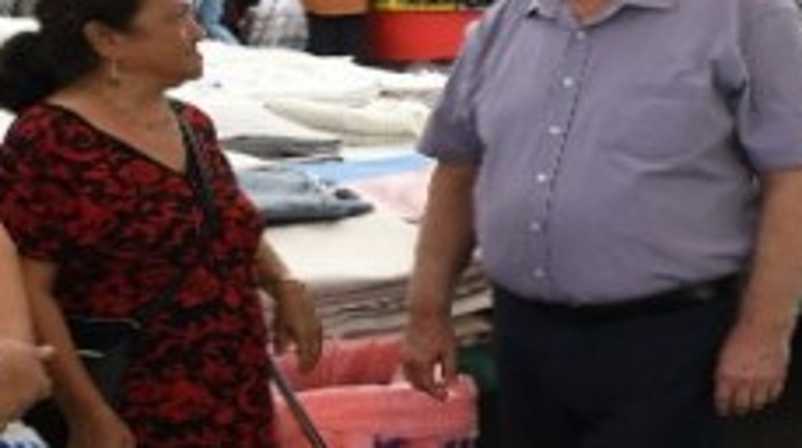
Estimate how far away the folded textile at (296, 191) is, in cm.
433.4
